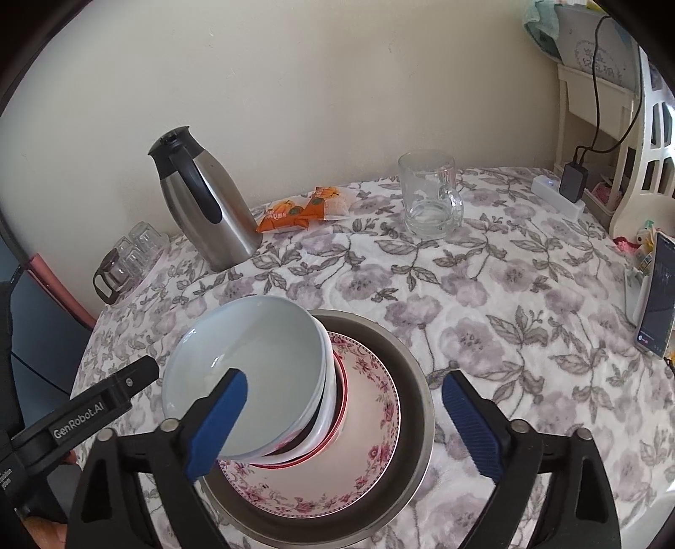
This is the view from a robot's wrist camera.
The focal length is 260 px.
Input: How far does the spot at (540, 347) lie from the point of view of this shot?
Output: 22.5 centimeters
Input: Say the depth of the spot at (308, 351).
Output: 15.3 centimeters
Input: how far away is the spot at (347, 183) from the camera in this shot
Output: 55.9 centimeters
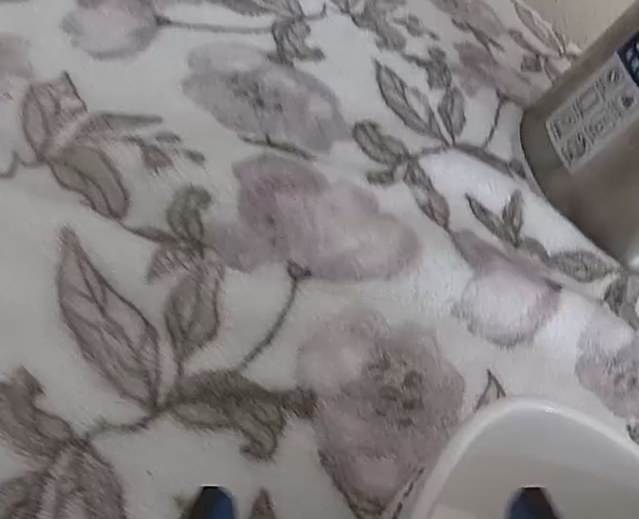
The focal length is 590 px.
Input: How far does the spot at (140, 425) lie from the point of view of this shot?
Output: 15.8 centimeters
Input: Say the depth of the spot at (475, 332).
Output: 21.9 centimeters
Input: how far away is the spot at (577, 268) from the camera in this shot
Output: 26.4 centimeters
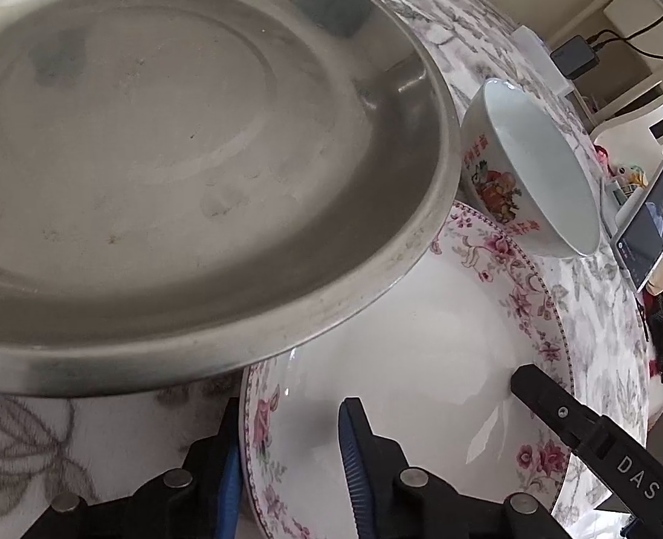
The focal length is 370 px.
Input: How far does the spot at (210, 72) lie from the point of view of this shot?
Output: 12.7 centimeters
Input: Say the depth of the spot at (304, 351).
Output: 12.8 centimeters
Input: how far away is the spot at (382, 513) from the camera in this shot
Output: 6.6 centimeters
